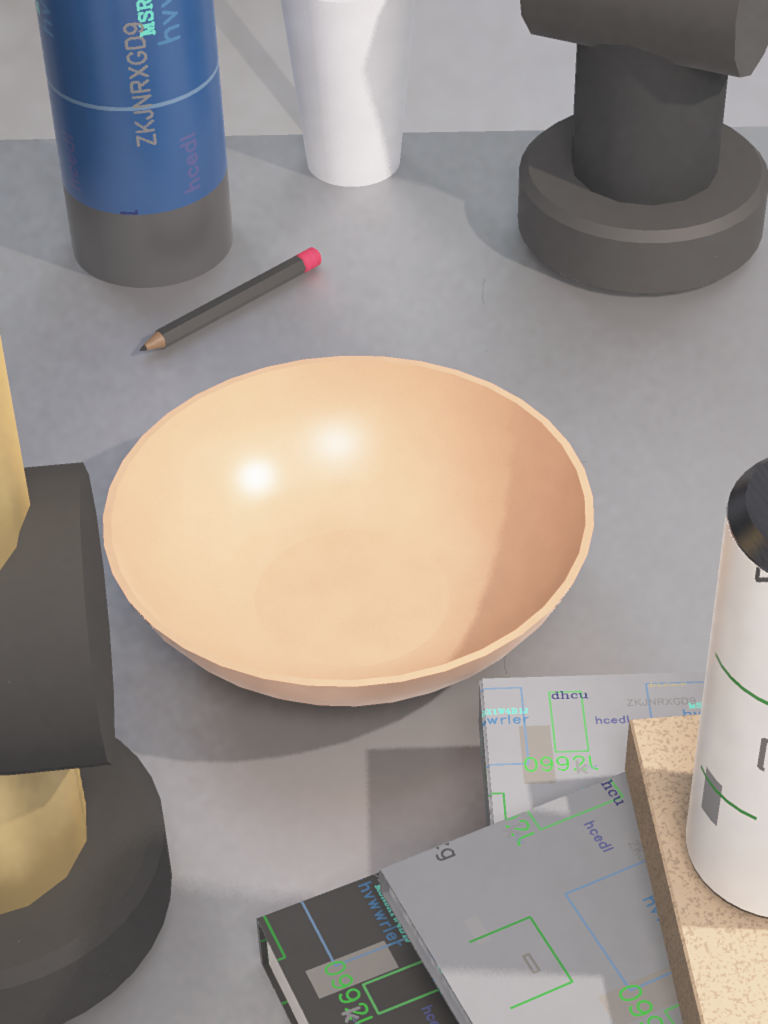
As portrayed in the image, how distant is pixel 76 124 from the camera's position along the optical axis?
0.879 meters

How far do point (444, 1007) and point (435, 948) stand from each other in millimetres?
34

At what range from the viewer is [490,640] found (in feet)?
2.418

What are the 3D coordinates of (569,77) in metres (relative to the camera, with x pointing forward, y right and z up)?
(2.384, 0.219, 0.512)

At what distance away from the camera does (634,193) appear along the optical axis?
0.905 m

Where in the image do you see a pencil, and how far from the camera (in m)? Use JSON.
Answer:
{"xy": [233, 299], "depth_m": 0.907}

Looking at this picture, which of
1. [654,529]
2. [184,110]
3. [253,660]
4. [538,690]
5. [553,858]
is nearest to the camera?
[553,858]

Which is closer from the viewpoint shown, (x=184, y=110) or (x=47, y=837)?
(x=47, y=837)

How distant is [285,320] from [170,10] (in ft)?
0.480

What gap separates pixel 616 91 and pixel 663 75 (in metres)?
0.023

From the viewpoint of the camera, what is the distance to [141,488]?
766 mm

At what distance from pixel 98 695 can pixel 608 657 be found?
247 millimetres

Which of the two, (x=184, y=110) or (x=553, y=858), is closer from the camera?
(x=553, y=858)

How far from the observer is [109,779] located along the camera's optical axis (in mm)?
666

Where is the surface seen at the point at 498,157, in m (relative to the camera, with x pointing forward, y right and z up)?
(1.003, 0.057, 0.176)

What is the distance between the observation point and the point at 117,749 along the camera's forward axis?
0.675 metres

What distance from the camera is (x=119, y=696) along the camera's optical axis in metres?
0.740

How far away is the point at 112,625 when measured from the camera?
0.768 m
